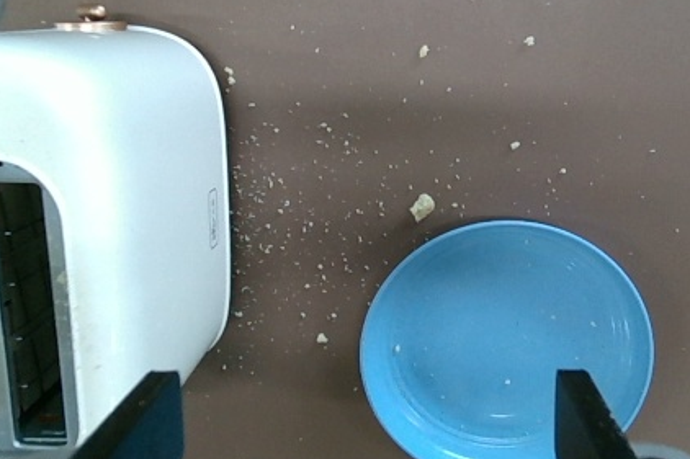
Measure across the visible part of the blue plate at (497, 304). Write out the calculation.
Physical size ≈ 19.6 cm
Edge pixels: (389, 432), (620, 268)
Size in pixels = √((620 - 389)² + (432 - 268)²) = 283 px
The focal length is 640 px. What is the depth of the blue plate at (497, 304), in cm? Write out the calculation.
Depth = focal length · physical size / size in pixels = 640 · 19.6 / 283 = 44.3 cm
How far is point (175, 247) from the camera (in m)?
0.336
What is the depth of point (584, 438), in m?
0.122
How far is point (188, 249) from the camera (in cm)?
35.5
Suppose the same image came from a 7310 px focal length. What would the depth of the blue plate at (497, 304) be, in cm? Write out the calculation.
Depth = focal length · physical size / size in pixels = 7310 · 19.6 / 283 = 506.3 cm
